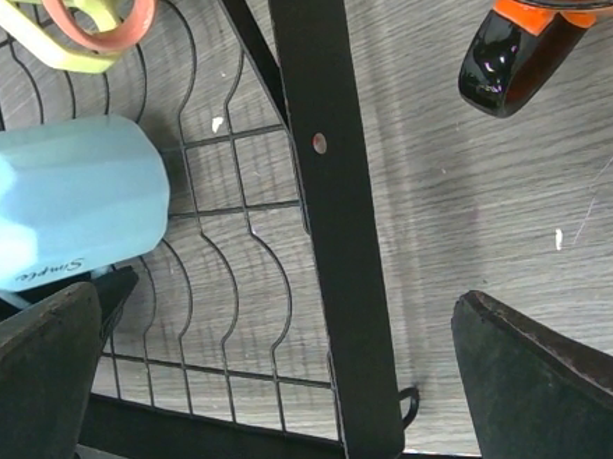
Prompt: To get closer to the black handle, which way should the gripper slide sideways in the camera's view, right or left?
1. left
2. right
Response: 2

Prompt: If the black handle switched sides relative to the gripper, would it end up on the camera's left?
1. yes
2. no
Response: 1

